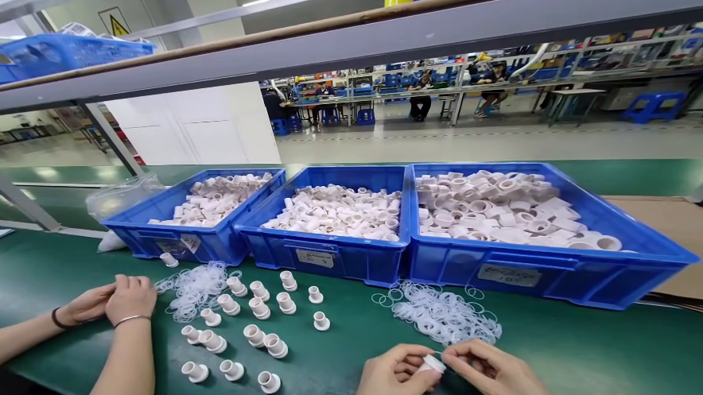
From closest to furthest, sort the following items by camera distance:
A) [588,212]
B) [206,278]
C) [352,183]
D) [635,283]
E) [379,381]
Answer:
[379,381], [635,283], [206,278], [588,212], [352,183]

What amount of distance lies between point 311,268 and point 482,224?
41.0 centimetres

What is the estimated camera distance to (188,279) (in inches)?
20.85

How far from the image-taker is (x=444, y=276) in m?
0.521

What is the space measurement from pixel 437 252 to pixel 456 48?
1.974 feet

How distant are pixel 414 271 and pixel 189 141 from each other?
267.2 cm

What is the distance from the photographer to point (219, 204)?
2.470ft

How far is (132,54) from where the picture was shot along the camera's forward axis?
1.917 ft

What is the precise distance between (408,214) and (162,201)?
0.744m

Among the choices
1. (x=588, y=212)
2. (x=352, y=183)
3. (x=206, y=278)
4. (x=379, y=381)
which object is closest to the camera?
(x=379, y=381)

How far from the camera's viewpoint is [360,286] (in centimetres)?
54.0

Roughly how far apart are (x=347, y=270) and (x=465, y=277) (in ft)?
0.746

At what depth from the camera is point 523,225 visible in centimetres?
62.3

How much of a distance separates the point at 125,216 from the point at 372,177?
0.767 meters

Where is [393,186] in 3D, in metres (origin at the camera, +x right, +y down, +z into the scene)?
(0.131, -0.046, 0.861)

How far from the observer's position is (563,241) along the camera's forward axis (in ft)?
1.766

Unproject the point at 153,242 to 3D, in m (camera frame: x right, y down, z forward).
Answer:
(-0.525, 0.159, 0.577)

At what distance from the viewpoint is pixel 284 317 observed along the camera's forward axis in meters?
0.464

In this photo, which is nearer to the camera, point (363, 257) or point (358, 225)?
point (363, 257)

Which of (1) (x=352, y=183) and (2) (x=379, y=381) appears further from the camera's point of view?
(1) (x=352, y=183)

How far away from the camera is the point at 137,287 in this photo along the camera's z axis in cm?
44.0

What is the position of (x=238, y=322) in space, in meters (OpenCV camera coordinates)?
(-0.225, 0.335, 0.456)
